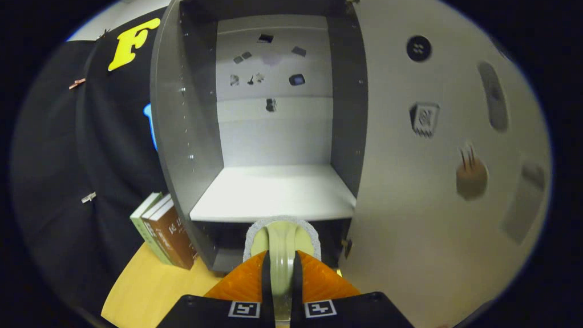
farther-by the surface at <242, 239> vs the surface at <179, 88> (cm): 20.7
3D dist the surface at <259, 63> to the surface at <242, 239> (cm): 59.1
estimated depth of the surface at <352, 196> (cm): 39.9
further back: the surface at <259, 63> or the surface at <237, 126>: surface at <237, 126>
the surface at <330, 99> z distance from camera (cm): 52.3
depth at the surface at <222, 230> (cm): 51.6
